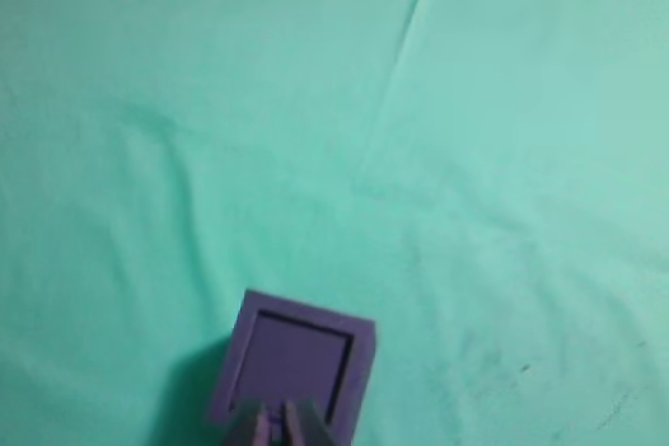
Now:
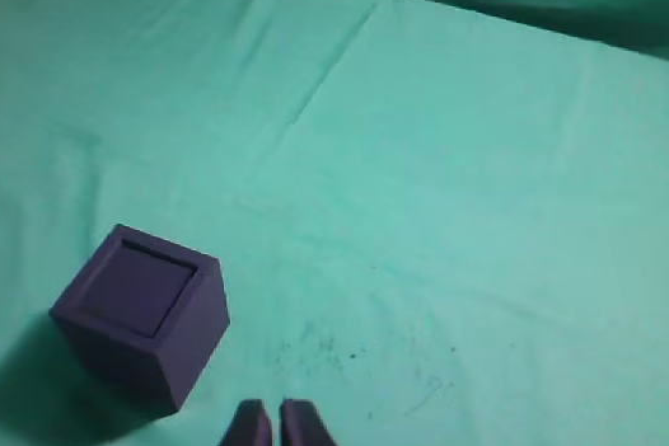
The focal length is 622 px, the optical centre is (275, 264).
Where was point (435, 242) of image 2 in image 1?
[600, 201]
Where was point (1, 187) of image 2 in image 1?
[83, 206]
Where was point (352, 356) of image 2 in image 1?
[525, 368]
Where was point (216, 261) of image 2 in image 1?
[371, 322]
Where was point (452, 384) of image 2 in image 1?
[645, 387]
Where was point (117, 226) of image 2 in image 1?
[246, 292]
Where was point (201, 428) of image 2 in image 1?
out of view
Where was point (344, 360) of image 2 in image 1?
[515, 374]
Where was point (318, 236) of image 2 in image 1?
[456, 216]
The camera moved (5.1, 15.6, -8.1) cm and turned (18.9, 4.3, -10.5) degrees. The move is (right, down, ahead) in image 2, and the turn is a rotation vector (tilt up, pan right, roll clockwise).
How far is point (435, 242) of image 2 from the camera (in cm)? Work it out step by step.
In image 1: (600, 201)
Lens distortion: small
With the camera's turn undone = (600, 201) rotated by (-18.9, -4.3, 10.5) degrees = (540, 464)
Disparity in y = 464 - 242 = 222 px
Pixels from centre = 464 - 264 = 200 px
Depth = (focal length * move down - pixels from centre * move ahead) / disparity = (622 * 15.6 - 200 * (-8.1)) / 222 = (9703.2 - (-1620)) / 222 = 11323.2 / 222 = 51.0 cm
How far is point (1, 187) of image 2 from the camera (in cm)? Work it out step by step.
In image 1: (83, 206)
Lens distortion: small
With the camera's turn undone = (83, 206) rotated by (-18.9, -4.3, 10.5) degrees = (22, 374)
Disparity in y = 374 - 187 = 187 px
Pixels from centre = 374 - 264 = 110 px
Depth = (focal length * move down - pixels from centre * move ahead) / disparity = (622 * 15.6 - 110 * (-8.1)) / 187 = (9703.2 - (-891)) / 187 = 10594.2 / 187 = 56.7 cm
